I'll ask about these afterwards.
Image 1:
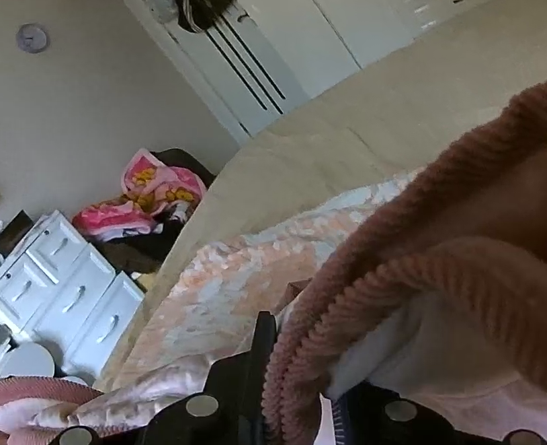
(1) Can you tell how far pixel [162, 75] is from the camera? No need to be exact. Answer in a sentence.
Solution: Seen from the camera, pixel [162, 75] lies at a depth of 3.1 metres.
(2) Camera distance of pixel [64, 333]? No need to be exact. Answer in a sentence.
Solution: Relative to the camera, pixel [64, 333] sits at a depth of 1.5 metres.
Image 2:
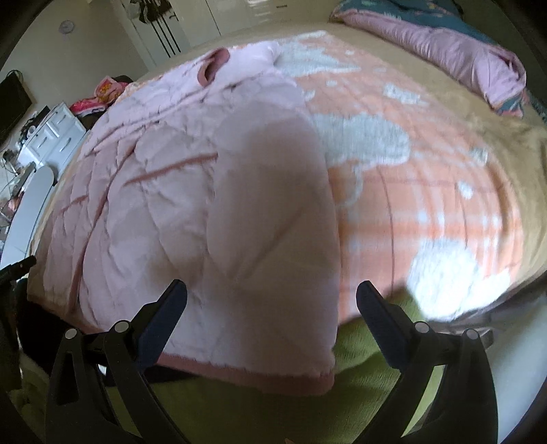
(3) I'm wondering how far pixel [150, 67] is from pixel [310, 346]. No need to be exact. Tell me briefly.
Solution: Straight-line distance, pixel [310, 346] to pixel [150, 67]: 3.9 metres.
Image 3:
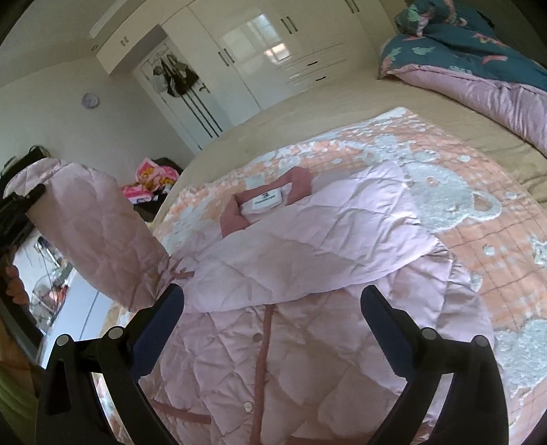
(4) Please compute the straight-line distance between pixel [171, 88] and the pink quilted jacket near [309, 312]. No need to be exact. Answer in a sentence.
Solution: A straight line from pixel [171, 88] to the pink quilted jacket near [309, 312] would be 3.4 metres long.
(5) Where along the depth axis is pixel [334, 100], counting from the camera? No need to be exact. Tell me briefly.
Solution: From the lens, pixel [334, 100] is about 0.9 metres away.
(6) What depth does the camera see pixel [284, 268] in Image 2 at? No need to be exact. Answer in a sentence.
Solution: The camera sees pixel [284, 268] in Image 2 at a depth of 0.1 metres.
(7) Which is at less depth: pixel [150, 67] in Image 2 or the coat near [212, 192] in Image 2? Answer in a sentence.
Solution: Looking at pixel [150, 67] in Image 2 and the coat near [212, 192] in Image 2, what sits nearer the lens is the coat near [212, 192] in Image 2.
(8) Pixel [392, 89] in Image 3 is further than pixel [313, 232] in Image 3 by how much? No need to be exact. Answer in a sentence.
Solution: Relative to the camera, pixel [392, 89] in Image 3 is deeper than pixel [313, 232] in Image 3 by 0.4 metres.
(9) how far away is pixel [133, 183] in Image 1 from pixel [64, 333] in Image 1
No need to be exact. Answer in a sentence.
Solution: Taking depth into account, pixel [64, 333] in Image 1 and pixel [133, 183] in Image 1 are 1.1 metres apart.
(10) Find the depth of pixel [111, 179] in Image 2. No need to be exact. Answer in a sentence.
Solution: Seen from the camera, pixel [111, 179] in Image 2 lies at a depth of 0.2 metres.
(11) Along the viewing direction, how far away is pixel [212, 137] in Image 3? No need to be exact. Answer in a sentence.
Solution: Measured from the camera, pixel [212, 137] in Image 3 is 3.1 metres away.
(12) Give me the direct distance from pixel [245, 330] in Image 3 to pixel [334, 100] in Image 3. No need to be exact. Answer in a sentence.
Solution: The actual distance between pixel [245, 330] in Image 3 and pixel [334, 100] in Image 3 is close to 1.1 metres.
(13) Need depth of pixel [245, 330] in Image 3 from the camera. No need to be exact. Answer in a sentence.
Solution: The z-distance from the camera to pixel [245, 330] in Image 3 is 0.3 metres.
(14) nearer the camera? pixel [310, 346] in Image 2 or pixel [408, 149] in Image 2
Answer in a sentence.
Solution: Between pixel [310, 346] in Image 2 and pixel [408, 149] in Image 2, the one closer to the camera is pixel [310, 346] in Image 2.
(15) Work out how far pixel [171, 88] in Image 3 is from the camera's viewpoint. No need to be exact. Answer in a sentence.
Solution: The range from the camera to pixel [171, 88] in Image 3 is 2.5 metres.
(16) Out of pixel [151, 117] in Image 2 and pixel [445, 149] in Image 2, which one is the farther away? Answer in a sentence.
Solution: In terms of distance to the camera, between pixel [151, 117] in Image 2 and pixel [445, 149] in Image 2 the larger belongs to pixel [151, 117] in Image 2.
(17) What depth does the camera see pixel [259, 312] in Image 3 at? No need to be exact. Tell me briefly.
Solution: The camera depth at pixel [259, 312] in Image 3 is 0.3 metres.
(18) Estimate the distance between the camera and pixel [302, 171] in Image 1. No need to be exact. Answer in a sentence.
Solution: Seen from the camera, pixel [302, 171] in Image 1 lies at a depth of 1.1 metres.
